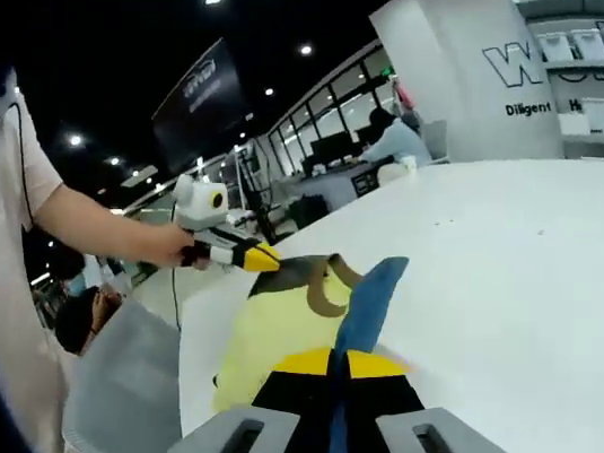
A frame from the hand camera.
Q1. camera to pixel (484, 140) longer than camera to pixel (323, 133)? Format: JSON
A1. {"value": false}

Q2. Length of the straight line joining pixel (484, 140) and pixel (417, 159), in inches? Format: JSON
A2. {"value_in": 35.3}

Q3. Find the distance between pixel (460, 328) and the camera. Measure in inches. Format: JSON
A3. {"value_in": 8.1}

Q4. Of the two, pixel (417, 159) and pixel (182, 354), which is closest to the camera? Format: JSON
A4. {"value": "pixel (182, 354)"}

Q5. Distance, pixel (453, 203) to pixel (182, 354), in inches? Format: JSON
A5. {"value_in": 28.4}

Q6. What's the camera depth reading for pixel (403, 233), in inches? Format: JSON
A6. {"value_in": 19.3}

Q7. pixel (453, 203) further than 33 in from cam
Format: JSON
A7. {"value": false}

